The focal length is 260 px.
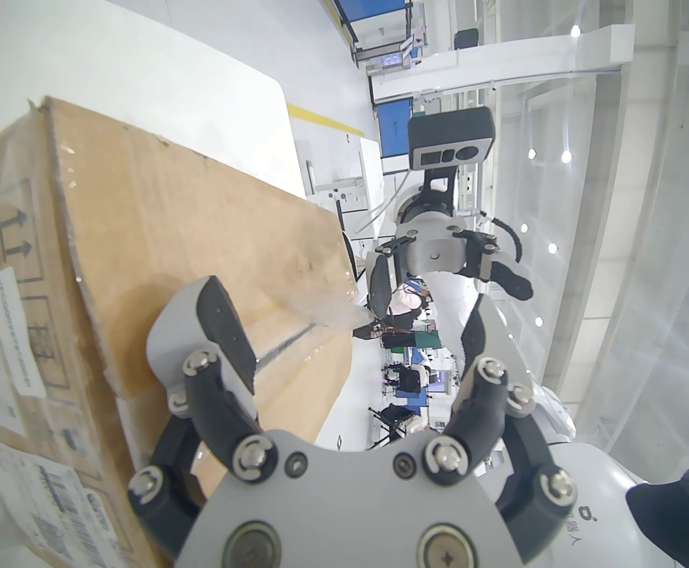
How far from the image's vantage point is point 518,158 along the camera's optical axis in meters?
6.817

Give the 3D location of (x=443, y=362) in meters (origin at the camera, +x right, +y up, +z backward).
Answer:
(2.477, -2.116, -6.902)

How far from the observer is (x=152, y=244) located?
0.095m

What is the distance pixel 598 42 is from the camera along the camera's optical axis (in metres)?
4.452

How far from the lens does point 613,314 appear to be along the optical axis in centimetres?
532.0

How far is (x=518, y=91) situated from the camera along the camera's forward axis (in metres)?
6.267

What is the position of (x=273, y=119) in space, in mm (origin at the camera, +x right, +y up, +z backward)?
(-163, 346, -528)

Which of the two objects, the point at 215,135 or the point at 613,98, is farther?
the point at 613,98

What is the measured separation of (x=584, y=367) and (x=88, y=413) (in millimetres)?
8551

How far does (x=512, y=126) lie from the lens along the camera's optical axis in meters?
6.604

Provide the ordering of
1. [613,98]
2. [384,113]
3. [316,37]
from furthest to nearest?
[384,113] > [613,98] > [316,37]

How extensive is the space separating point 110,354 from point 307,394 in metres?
0.192

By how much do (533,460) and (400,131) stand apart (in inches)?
338.35

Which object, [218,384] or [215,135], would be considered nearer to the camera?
[218,384]

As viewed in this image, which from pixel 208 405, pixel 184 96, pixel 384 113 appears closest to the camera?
pixel 208 405

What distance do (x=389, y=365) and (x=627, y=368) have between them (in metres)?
5.097

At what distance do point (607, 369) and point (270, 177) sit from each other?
8.177 m

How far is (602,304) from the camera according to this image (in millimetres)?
5360

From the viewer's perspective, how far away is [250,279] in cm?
16.2

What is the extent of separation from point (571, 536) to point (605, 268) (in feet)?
22.900

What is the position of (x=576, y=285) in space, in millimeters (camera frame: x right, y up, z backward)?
(5179, -38, -5713)

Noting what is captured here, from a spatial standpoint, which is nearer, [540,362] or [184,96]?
[184,96]

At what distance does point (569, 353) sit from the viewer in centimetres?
600.8
